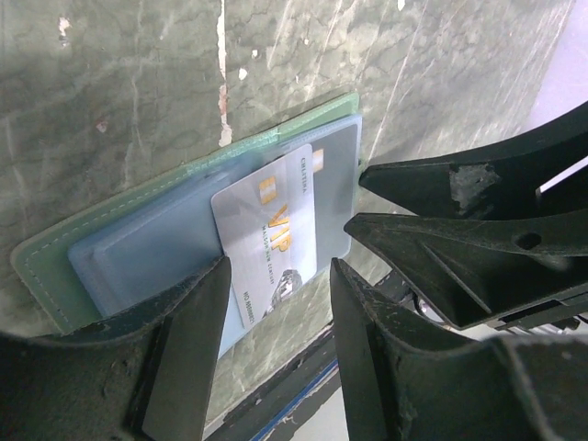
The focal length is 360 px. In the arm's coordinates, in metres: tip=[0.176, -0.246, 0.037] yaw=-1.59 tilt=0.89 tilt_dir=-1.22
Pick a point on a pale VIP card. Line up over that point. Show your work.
Pale VIP card: pixel (264, 213)
Spot straight below the gripper: (257, 245)
Offset right in the picture: about 0.005 m
Offset up in the picture: about 0.015 m
Picture right, in the arm's axes = (cos(yaw), sin(yaw)) = (cos(-1.59), sin(-1.59)) = (-0.019, -1.000)
Picture up, in the arm's axes = (-sin(yaw), cos(yaw)) = (1.000, -0.019)
Move = offset right * picture right + offset up * picture up = 0.005 * (-0.019, -1.000) + 0.015 * (1.000, -0.019) = (0.015, -0.005) m
Target = tip + move = (0.176, -0.246) + (0.015, -0.005) = (0.191, -0.251) m
Distance to move = sqrt(0.015^2 + (-0.005)^2) = 0.016 m
Already lined up (within 0.02 m)? 0.016 < 0.02, so yes
